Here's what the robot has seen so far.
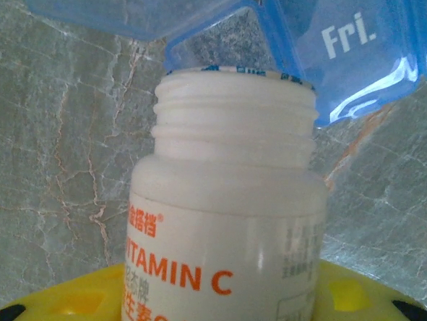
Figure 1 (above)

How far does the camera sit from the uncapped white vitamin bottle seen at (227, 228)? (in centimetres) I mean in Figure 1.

5.5 cm.

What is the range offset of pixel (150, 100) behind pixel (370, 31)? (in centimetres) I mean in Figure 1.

3.9 cm.

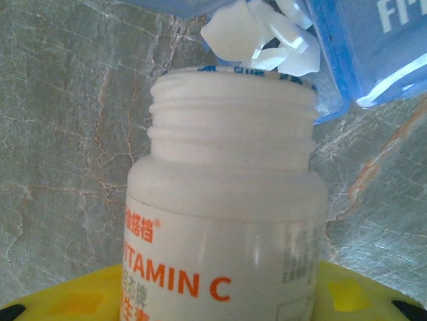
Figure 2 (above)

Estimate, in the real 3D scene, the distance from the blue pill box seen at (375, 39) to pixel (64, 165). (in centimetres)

13.9 cm.

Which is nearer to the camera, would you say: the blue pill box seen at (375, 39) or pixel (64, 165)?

The blue pill box seen at (375, 39).

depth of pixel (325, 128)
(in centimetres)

10.4 cm.

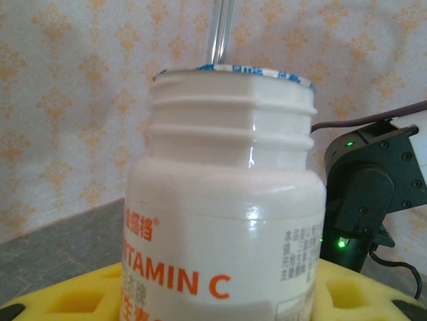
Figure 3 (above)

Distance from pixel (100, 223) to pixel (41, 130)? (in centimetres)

20.3 cm.

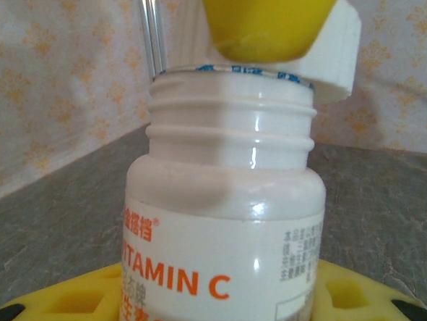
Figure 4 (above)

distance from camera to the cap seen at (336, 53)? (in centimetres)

5.4 cm.

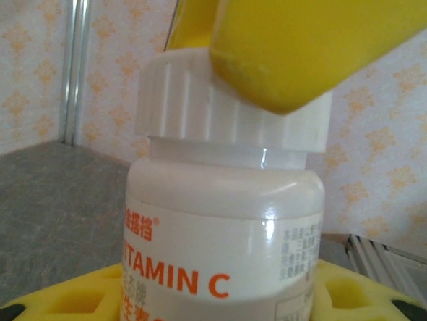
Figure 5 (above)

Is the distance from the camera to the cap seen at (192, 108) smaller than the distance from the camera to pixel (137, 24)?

Yes.

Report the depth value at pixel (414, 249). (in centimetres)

62.8 cm.

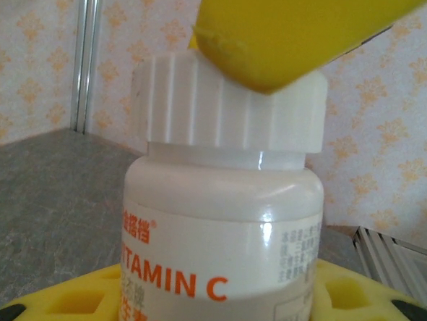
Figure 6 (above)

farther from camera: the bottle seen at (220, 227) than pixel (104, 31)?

No.

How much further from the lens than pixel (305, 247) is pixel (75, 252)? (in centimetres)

29.7 cm.

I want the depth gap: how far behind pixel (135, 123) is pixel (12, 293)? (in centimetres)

22.3 cm.

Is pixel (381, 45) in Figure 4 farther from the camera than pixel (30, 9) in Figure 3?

Yes.

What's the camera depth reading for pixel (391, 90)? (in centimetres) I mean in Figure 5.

55.0 cm.

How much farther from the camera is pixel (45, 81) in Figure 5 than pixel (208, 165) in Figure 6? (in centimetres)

55.6 cm.

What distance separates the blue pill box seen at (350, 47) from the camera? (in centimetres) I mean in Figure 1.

6.8 cm.

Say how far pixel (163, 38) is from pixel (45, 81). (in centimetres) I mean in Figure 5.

27.6 cm.

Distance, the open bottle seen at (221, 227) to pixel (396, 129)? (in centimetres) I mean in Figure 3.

22.8 cm.

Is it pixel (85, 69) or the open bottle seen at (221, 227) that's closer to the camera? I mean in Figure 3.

The open bottle seen at (221, 227).

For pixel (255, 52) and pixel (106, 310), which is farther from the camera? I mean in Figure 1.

Pixel (255, 52).

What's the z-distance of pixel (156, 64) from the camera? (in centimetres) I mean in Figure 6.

5.9 cm.

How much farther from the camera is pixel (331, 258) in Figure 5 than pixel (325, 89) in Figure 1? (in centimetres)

45.9 cm.

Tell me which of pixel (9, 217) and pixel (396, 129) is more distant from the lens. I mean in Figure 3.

Pixel (9, 217).

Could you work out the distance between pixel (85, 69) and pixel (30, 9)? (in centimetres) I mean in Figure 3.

11.5 cm.

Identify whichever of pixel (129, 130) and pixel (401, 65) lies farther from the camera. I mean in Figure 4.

Pixel (129, 130).

